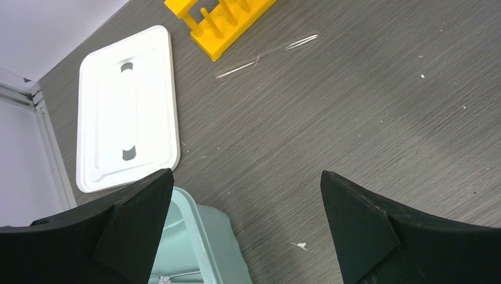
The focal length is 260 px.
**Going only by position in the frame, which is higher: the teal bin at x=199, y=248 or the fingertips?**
In the frame, the fingertips appear higher than the teal bin at x=199, y=248.

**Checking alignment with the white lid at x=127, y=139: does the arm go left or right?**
It's left for the white lid at x=127, y=139.

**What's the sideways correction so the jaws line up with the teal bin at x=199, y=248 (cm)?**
Around 4.3 cm to the left.

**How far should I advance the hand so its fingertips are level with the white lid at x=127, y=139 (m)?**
Approximately 0.222 m.

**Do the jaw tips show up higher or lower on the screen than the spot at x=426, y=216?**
In the image, the jaw tips appear higher than the spot at x=426, y=216.

